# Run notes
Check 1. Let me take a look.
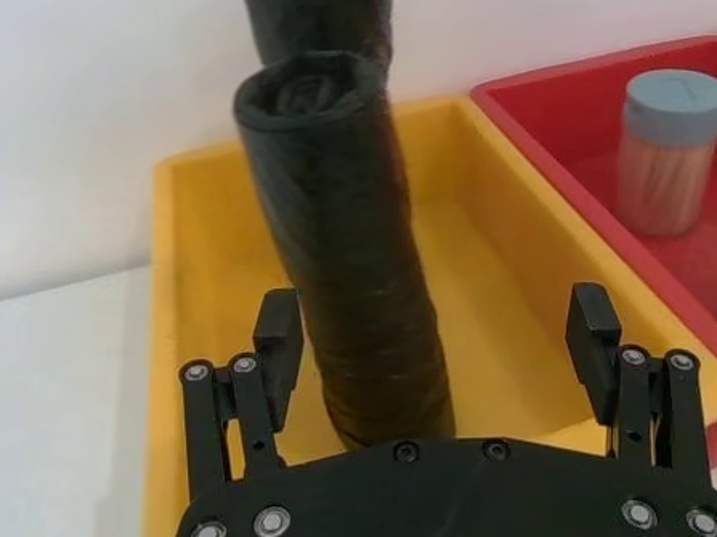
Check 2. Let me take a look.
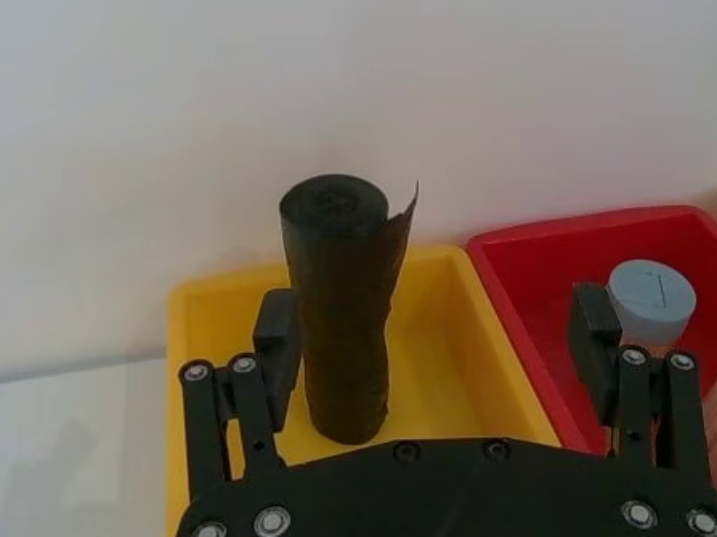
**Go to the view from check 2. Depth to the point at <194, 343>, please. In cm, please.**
38 centimeters

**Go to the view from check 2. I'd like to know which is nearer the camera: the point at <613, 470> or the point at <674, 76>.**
The point at <613, 470>

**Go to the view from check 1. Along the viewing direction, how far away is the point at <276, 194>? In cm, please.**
17 centimeters

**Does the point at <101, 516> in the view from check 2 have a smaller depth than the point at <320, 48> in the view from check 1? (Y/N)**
N

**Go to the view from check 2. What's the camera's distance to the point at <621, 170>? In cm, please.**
41 centimeters

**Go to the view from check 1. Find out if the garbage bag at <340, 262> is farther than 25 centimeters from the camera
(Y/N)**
N

